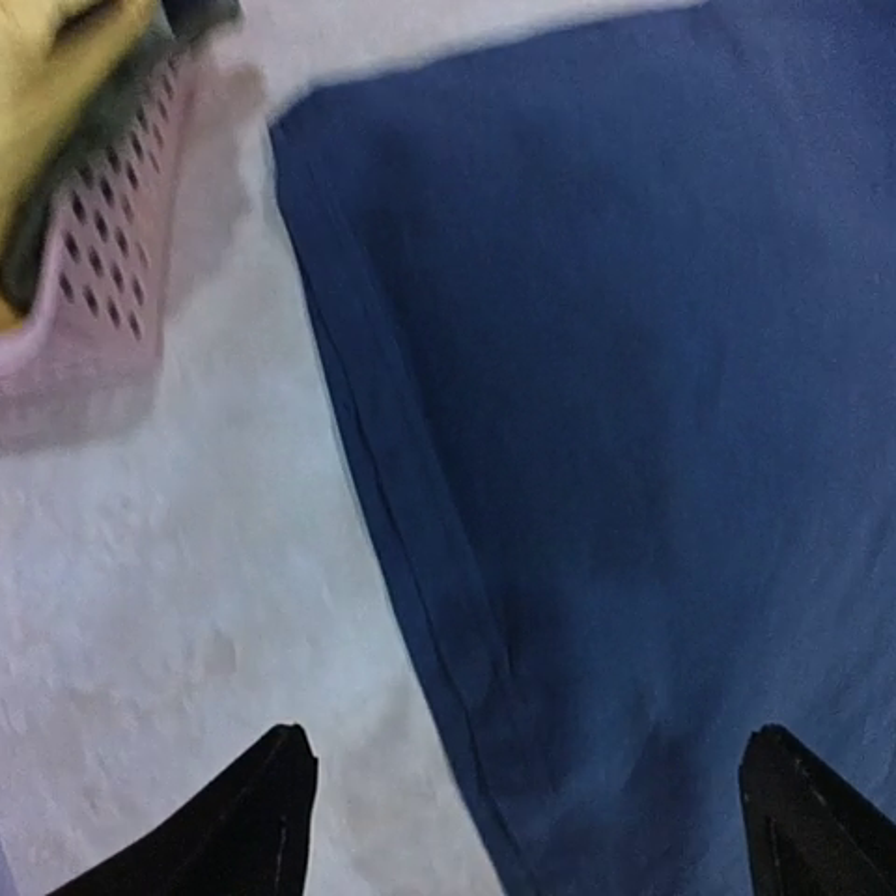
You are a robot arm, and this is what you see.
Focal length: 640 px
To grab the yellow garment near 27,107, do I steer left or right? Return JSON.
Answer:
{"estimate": "left"}
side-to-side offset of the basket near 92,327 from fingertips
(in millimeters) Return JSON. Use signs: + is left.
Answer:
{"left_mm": 154}
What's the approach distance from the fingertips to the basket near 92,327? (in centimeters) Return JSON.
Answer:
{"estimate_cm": 12.3}
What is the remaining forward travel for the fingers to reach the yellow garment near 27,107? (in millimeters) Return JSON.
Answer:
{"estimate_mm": 89}
